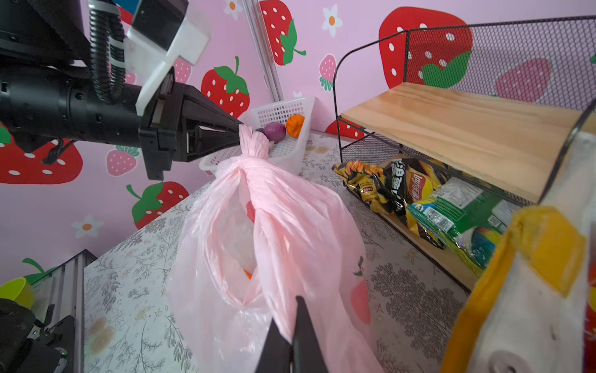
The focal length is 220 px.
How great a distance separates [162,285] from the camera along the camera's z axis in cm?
43.5

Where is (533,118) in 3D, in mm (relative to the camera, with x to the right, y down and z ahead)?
(268, -73, 260)

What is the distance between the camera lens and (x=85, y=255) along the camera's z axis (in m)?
0.579

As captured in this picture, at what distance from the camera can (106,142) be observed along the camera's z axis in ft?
0.673

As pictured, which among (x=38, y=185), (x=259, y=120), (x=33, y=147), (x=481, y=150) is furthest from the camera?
(x=259, y=120)

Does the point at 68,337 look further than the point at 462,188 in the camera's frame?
Yes

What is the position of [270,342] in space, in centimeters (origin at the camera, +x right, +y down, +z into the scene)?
(-0.9, 4.5, 6.9)

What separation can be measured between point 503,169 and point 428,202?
118mm

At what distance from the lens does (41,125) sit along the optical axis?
179 millimetres

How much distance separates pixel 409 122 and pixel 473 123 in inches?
2.82

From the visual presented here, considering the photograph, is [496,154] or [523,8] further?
[523,8]

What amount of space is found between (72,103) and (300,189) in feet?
0.671

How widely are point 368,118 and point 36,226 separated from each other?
0.772m

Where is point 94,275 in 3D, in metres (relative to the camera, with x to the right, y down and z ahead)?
(-0.478, 0.194, 0.509)

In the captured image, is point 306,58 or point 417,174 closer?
point 417,174

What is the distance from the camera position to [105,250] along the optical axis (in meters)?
0.615

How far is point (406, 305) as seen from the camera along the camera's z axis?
305 millimetres

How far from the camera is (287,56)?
2.317ft

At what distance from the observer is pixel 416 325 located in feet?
0.942

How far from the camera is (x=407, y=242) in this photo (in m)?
0.373

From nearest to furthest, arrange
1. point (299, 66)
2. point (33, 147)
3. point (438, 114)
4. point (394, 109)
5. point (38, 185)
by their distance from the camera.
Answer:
point (33, 147) → point (438, 114) → point (394, 109) → point (38, 185) → point (299, 66)

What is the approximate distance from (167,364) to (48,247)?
0.485 metres

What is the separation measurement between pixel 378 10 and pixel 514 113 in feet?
1.088
